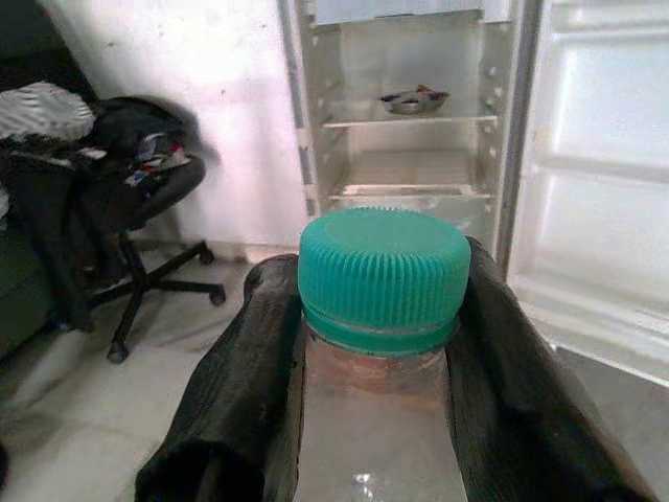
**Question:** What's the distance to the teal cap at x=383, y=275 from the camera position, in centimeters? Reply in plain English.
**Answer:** Looking through the camera, the teal cap at x=383, y=275 is about 6.2 cm away.

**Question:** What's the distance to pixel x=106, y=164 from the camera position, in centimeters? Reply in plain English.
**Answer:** Looking through the camera, pixel x=106, y=164 is about 103.8 cm away.

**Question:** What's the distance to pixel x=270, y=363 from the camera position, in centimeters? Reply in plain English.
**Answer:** Looking through the camera, pixel x=270, y=363 is about 5.8 cm away.

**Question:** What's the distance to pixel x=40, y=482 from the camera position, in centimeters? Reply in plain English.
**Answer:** Looking through the camera, pixel x=40, y=482 is about 90.2 cm away.

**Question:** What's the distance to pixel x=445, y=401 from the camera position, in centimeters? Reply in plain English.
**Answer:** Looking through the camera, pixel x=445, y=401 is about 7.3 cm away.

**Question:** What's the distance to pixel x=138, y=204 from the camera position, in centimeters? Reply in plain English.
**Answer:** Looking through the camera, pixel x=138, y=204 is about 105.8 cm away.

